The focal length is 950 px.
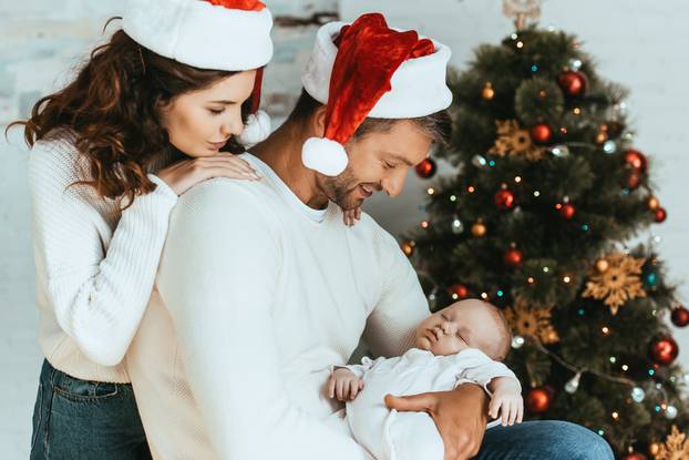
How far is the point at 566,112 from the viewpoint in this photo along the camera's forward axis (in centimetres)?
238

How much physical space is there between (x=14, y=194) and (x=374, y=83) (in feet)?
4.94

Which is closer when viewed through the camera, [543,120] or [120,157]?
[120,157]

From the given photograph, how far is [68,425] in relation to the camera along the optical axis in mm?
1858

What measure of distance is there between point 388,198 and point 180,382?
139cm

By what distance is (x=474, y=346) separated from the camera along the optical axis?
2.00 metres

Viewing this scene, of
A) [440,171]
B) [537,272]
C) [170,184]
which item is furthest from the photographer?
[440,171]

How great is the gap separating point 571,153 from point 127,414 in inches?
47.9

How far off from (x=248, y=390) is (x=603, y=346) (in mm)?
1128

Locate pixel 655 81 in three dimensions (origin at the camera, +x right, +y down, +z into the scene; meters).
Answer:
(1.00, -0.48, 3.07)

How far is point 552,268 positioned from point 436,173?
708mm

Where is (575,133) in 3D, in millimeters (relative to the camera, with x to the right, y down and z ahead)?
(569, -237, 2352)

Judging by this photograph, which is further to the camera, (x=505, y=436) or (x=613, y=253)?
(x=613, y=253)

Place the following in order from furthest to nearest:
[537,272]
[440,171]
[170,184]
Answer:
1. [440,171]
2. [537,272]
3. [170,184]

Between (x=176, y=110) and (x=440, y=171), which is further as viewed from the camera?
(x=440, y=171)

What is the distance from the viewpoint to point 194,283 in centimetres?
156

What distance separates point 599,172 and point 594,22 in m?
0.84

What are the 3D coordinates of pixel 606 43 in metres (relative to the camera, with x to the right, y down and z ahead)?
(0.83, -0.59, 3.04)

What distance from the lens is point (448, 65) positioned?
2652 millimetres

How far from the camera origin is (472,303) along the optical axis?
204cm

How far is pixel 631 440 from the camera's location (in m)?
2.42

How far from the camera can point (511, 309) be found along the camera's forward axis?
241cm

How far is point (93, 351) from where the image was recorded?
1.65 m
